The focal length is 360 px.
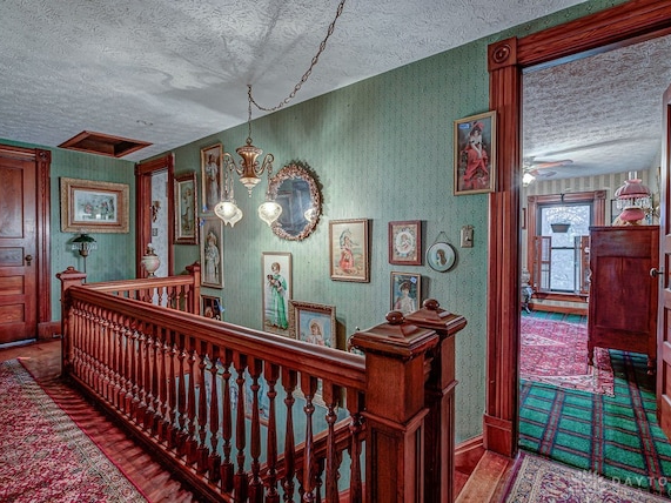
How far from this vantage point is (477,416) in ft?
7.72

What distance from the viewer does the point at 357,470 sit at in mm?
1160

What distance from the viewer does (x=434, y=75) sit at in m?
2.55

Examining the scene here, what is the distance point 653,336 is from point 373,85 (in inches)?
126

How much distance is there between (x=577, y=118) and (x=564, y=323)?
337 centimetres

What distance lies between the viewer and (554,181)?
274 inches

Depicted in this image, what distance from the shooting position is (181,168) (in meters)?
4.92

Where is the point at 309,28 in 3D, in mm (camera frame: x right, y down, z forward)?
(-162, -1394, 2230)

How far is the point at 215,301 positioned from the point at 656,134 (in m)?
5.61

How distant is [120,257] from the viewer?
5486 mm

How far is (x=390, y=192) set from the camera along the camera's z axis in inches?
112

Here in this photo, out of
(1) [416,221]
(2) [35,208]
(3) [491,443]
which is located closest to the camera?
(3) [491,443]

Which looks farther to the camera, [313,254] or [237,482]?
[313,254]

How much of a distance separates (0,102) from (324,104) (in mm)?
3033

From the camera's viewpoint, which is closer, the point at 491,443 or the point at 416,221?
the point at 491,443

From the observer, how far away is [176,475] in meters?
1.88

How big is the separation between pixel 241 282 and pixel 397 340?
11.3 ft

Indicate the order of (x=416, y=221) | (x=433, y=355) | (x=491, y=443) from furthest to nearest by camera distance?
(x=416, y=221), (x=491, y=443), (x=433, y=355)

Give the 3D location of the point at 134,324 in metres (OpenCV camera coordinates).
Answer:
(-1.25, 0.46, 2.20)

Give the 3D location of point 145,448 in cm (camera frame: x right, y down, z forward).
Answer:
(-115, 119, 214)

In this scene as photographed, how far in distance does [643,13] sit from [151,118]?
4032 millimetres

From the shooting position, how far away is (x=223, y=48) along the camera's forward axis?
2436 millimetres

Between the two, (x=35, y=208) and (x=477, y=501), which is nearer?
(x=477, y=501)
